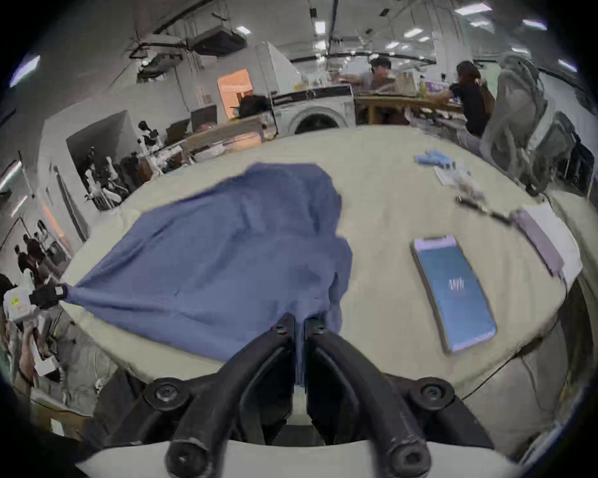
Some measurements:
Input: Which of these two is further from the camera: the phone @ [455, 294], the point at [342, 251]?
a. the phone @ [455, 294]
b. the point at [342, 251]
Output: b. the point at [342, 251]
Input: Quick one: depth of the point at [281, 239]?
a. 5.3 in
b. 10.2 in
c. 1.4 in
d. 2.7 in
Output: b. 10.2 in
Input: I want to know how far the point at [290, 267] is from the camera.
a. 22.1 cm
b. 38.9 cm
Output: a. 22.1 cm
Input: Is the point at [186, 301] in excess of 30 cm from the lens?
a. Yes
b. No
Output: b. No
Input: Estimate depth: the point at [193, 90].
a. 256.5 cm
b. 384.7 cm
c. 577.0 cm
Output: b. 384.7 cm
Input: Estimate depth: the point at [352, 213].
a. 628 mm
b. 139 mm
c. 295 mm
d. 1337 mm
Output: c. 295 mm
